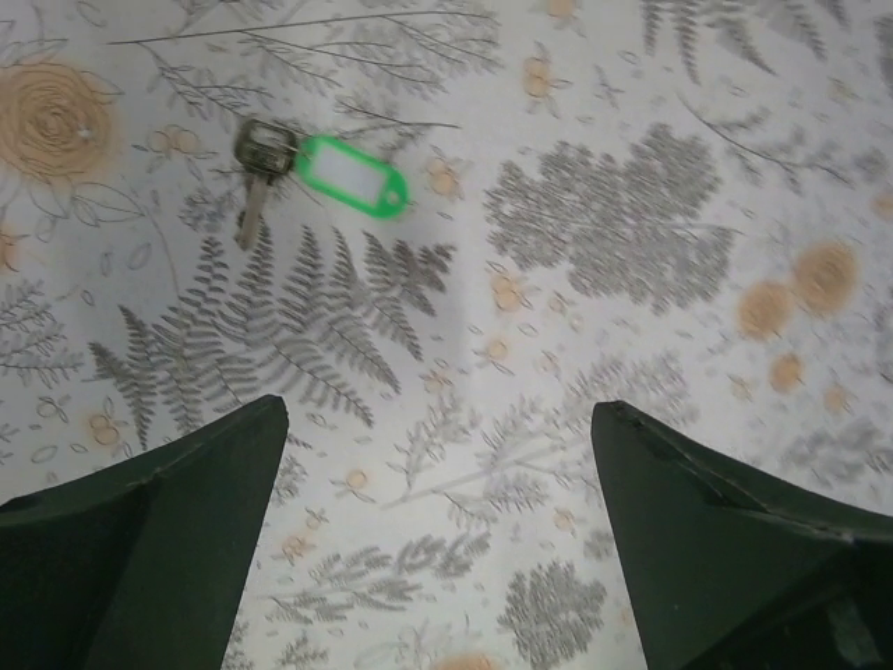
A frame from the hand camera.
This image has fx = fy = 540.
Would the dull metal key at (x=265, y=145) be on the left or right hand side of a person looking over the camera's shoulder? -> left
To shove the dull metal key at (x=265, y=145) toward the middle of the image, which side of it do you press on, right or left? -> left
